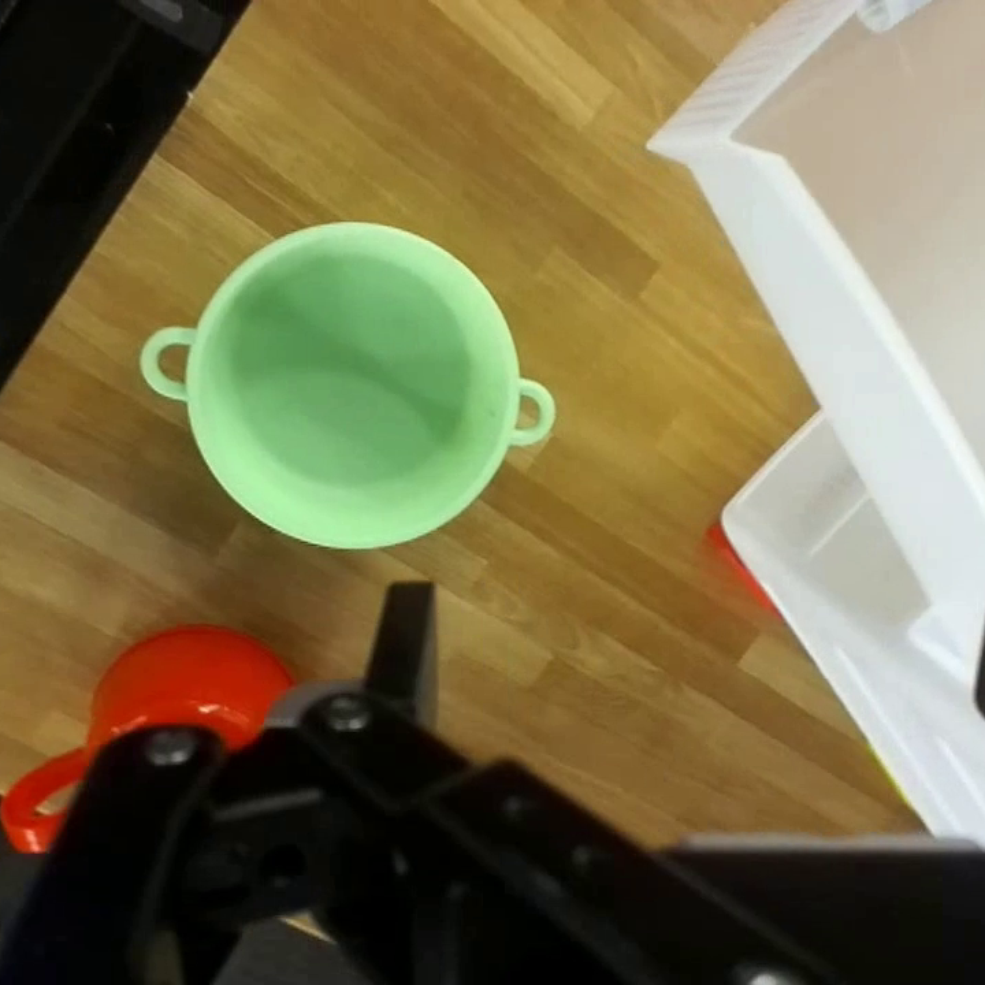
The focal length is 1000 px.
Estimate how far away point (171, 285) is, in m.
0.496
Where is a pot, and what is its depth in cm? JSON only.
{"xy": [349, 390], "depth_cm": 52.2}
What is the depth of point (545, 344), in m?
0.542
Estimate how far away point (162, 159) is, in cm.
47.8
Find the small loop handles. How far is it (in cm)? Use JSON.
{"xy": [547, 411], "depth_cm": 51.5}
